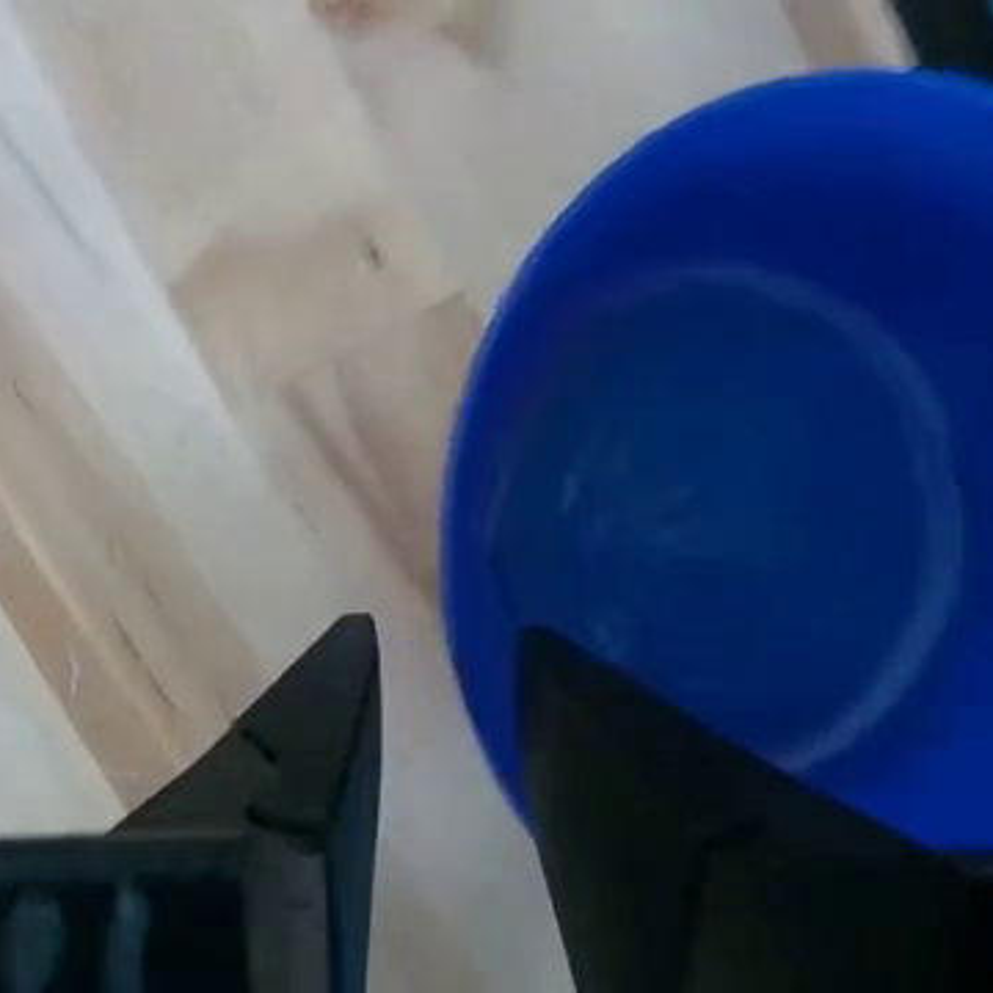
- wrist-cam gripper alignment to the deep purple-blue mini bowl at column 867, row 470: Right by 7.7 cm; up by 0.7 cm.
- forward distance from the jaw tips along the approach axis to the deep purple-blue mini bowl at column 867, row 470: 5.6 cm.
